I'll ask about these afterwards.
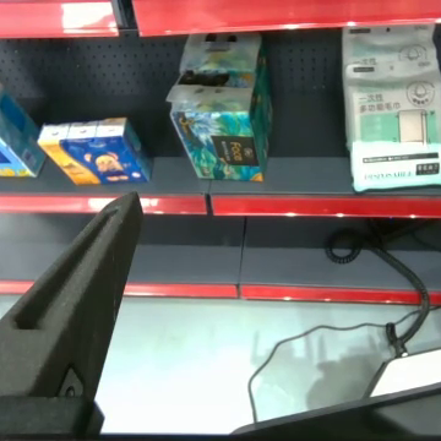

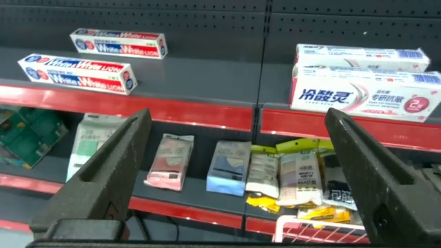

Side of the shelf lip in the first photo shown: left.
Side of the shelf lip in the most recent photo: right.
